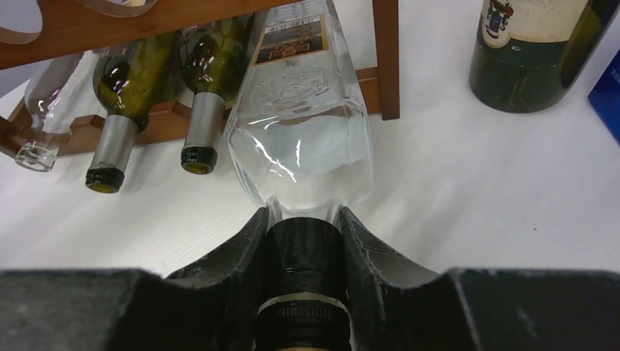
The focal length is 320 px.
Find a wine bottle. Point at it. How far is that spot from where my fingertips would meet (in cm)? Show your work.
Where the fingertips would meet: at (305, 212), depth ≈ 15.0 cm
Wine bottle: at (57, 83), depth ≈ 33.8 cm
Ahead = object depth − fingertip depth = 33.8 − 15.0 = 18.8 cm
Right of the fingertips ≈ -26.9 cm
Down from the fingertips ≈ -11.7 cm
Total distance = √(ahead² + right² + down²) = √(18.8² + (-26.9)² + (-11.7)²) = 34.8 cm
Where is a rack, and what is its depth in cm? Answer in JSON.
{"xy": [87, 25], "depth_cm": 20.9}
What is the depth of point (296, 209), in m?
0.13
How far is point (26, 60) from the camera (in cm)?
23.2
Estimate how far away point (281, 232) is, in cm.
11.5
